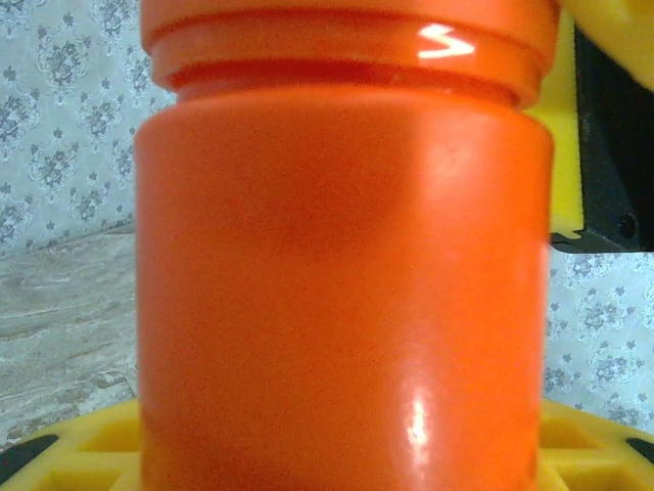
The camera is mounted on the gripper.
1. depth from camera for the point at (475, 87)
Use centimetres. Round it. Write numbers in words.
Five centimetres.
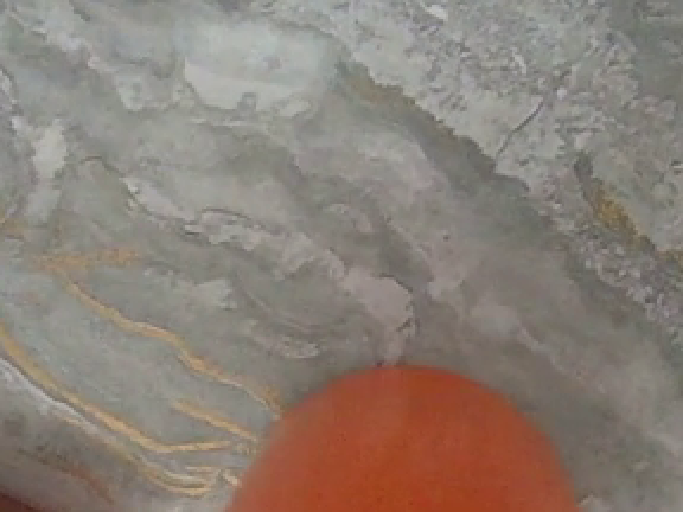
2. depth from camera for the point at (39, 352)
Use centimetres. Round it. Write numbers in words.
Sixteen centimetres.
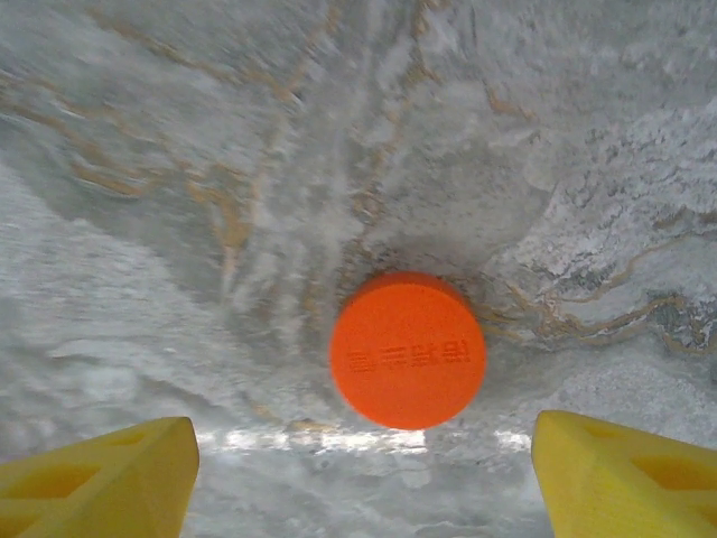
3. depth from camera for the point at (434, 62)
Use centimetres. Round it. Write numbers in words.
Fourteen centimetres.
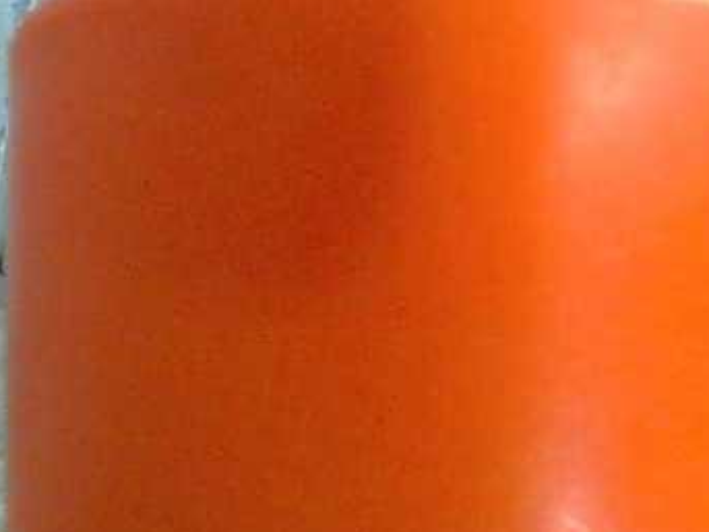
4. depth from camera for the point at (614, 220)
Use centimetres. Round it. Write numbers in words.
Four centimetres.
